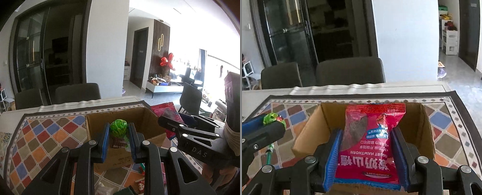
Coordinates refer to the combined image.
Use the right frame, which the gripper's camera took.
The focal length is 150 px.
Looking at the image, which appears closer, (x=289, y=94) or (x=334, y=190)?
(x=334, y=190)

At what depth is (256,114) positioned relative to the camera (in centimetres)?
62.7

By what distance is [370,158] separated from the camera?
9.7 cm

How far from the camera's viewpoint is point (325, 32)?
106.30 inches

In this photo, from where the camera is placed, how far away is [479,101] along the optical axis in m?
1.51

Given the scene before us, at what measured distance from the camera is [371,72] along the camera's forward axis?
0.74 m

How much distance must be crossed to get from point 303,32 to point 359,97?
1.35 m

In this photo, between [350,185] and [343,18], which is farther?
[343,18]

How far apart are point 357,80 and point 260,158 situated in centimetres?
56.6

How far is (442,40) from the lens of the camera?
122.70 inches

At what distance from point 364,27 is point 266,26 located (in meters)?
1.31

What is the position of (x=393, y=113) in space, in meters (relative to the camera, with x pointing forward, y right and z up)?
(0.124, 0.026, -0.013)

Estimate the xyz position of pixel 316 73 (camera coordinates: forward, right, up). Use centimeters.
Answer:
(79.3, -24.9, 13.1)

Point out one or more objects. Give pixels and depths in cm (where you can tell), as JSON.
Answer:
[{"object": "red snack packet", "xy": [372, 142], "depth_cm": 10.4}, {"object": "green lollipop", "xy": [271, 118], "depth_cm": 13.9}, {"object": "cardboard box", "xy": [424, 130]}]

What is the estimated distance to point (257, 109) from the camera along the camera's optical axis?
0.67 meters

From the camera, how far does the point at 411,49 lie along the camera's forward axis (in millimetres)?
1308

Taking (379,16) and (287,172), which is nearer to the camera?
(287,172)

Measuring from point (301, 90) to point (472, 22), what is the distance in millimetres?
3210
